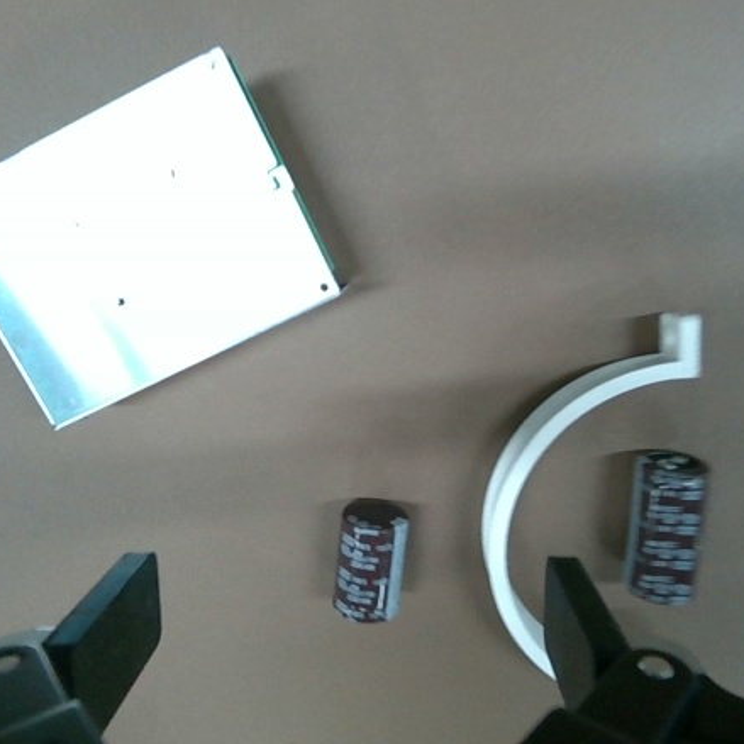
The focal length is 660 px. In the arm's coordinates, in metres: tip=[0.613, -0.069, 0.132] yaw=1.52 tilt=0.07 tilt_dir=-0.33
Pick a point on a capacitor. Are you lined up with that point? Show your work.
Capacitor: at (375, 524)
Spot straight below the gripper: (377, 433)
Gap right in the picture ≈ 0.000 m
Gap up in the picture ≈ -0.033 m
Picture right, in the arm's axes = (cos(yaw), sin(yaw)) = (cos(1.52), sin(1.52)) = (0.051, 0.999)
Picture up, in the arm's axes = (-sin(yaw), cos(yaw)) = (-0.999, 0.051)
Move = gap right × picture right + gap up × picture up = 0.000 × (0.051, 0.999) + (-0.033) × (-0.999, 0.051) = (0.033, -0.002) m
Target = tip + move = (0.613, -0.069) + (0.033, -0.002) = (0.646, -0.071) m
Length of the move = √(0.033² + (-0.002)²) = 0.033 m
Lined up (within 0.02 m)? 0.033 ≥ 0.02, so no
